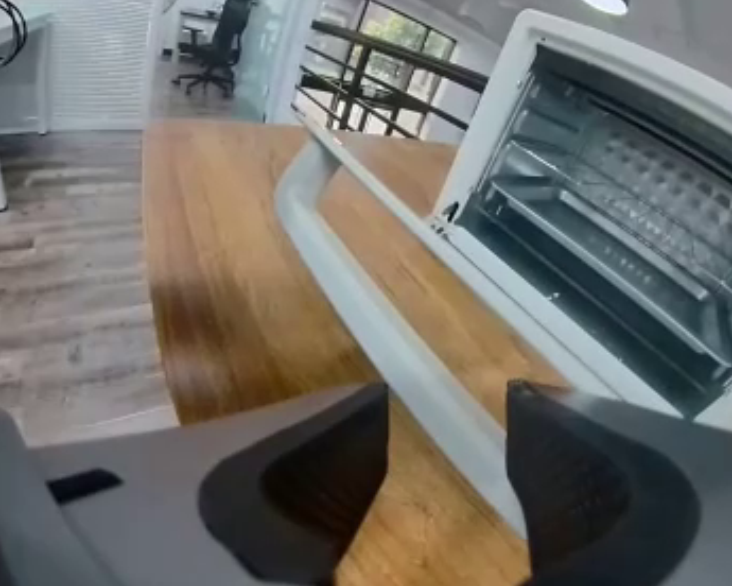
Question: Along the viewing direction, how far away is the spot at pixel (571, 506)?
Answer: approx. 65 mm

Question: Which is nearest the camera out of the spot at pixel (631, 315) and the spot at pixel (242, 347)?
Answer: the spot at pixel (242, 347)

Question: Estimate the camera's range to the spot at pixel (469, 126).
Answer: approx. 287 mm

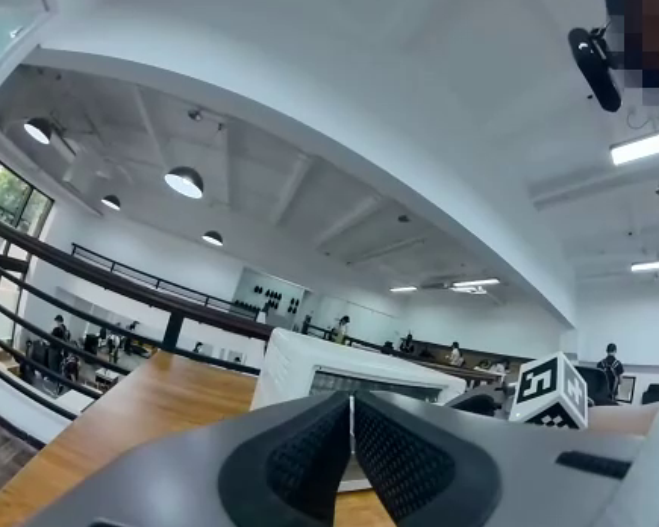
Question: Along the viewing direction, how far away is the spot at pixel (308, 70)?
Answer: approx. 1435 mm

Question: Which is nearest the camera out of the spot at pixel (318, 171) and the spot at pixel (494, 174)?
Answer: the spot at pixel (494, 174)

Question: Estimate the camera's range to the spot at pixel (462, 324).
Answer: approx. 4853 mm

